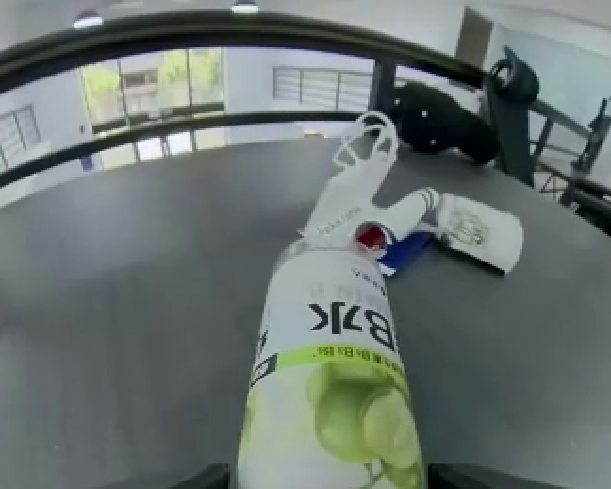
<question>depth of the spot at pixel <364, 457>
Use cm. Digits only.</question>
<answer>5.8</answer>
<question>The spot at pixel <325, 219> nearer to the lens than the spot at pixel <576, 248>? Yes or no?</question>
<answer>yes</answer>
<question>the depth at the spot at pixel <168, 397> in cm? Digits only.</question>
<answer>14.5</answer>
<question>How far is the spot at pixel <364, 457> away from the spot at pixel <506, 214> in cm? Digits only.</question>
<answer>31.7</answer>
